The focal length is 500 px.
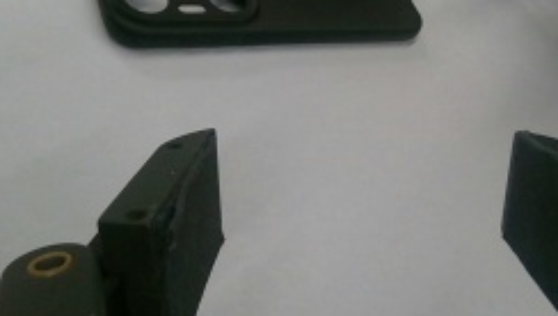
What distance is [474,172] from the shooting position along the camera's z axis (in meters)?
0.237

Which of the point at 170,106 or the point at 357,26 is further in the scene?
the point at 357,26

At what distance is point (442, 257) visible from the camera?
0.205 metres

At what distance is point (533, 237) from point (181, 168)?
0.068 metres

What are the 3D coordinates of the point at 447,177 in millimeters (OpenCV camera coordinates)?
(79, 9, 229)

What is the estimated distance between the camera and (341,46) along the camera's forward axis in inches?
9.76

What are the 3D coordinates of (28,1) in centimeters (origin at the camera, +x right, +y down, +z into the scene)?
(-9.6, -6.0, 19.7)

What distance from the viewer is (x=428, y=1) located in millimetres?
297

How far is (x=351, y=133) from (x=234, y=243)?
0.077m

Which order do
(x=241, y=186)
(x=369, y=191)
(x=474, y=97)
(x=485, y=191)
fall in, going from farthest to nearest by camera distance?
(x=474, y=97) → (x=485, y=191) → (x=369, y=191) → (x=241, y=186)

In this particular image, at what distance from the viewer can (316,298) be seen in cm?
17.7

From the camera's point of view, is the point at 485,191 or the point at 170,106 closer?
the point at 170,106

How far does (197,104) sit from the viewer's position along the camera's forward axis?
200 mm

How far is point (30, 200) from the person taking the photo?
160 mm

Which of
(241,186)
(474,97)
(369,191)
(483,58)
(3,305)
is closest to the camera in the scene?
(3,305)

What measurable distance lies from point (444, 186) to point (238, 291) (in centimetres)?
11.2

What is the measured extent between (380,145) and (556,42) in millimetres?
194

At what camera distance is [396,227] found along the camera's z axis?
0.671 ft

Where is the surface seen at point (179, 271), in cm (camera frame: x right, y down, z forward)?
(-1.5, 1.8, 7.9)

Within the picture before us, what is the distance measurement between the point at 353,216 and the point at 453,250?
0.049 m

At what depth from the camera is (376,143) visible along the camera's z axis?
22.4cm

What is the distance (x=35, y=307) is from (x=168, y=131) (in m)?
0.131

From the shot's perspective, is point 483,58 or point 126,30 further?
point 483,58
